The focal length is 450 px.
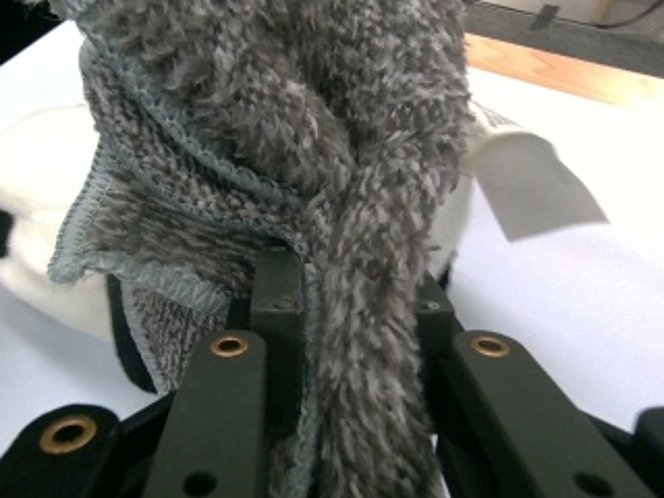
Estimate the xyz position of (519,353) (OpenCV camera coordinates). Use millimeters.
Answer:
(29, 16, 72)

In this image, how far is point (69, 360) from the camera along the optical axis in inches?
9.98

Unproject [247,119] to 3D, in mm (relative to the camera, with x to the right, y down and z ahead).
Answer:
(-16, -25, 86)

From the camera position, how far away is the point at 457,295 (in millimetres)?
252

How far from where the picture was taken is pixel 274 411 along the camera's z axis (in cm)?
7.5

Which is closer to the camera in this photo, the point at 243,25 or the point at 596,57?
the point at 243,25

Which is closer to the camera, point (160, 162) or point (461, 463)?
point (461, 463)

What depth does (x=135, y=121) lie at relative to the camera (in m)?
0.089

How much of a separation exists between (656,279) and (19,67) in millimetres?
540

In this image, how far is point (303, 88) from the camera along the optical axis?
0.089 meters

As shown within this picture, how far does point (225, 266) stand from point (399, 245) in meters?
0.040

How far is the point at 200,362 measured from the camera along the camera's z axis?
2.59 inches

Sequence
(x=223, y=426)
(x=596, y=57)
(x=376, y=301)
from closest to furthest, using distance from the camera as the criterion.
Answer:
(x=223, y=426) → (x=376, y=301) → (x=596, y=57)

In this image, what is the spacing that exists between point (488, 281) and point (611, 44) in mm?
1397

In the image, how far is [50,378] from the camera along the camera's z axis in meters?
0.248

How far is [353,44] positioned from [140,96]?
0.043 m

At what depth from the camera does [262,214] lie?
0.303 ft

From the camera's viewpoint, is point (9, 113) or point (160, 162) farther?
point (9, 113)

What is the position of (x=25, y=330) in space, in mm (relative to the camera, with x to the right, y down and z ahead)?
(-192, 51, 267)

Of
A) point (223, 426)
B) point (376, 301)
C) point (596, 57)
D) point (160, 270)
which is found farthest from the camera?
point (596, 57)

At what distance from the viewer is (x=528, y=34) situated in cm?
137.9

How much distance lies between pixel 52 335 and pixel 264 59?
25.4 centimetres
